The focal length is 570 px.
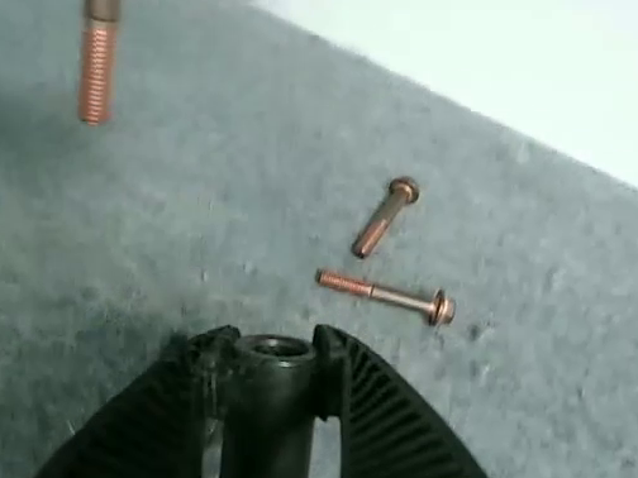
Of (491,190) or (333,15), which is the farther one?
(333,15)

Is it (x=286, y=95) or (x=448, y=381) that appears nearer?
(x=448, y=381)

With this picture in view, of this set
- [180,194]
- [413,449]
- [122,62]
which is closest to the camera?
[413,449]

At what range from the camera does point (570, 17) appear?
0.42m

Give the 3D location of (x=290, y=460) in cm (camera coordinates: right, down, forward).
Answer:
(-0.6, 4.6, 11.8)

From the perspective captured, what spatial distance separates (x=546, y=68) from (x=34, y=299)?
39.2 cm

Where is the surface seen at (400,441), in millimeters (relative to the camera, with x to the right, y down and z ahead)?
(13, 33, 92)

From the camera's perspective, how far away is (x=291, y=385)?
114 mm

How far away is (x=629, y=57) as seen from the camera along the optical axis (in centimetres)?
41.6

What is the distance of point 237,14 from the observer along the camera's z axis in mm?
515

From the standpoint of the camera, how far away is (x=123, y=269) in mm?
288

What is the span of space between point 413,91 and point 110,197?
283 mm

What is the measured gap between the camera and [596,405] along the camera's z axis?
0.31m

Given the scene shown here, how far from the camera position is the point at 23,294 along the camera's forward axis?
0.27 metres

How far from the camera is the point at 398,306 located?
0.32 meters

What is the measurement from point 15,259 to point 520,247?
300 mm

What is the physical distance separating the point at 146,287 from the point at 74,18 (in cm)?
27.6

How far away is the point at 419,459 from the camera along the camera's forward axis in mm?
89

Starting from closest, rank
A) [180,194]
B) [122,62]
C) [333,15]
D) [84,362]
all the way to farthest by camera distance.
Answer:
[84,362] < [180,194] < [122,62] < [333,15]

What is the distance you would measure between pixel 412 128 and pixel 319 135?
0.273 ft

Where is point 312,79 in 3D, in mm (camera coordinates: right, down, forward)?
(-6, -131, 466)

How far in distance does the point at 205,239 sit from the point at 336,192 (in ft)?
0.32

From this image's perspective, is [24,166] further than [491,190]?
No
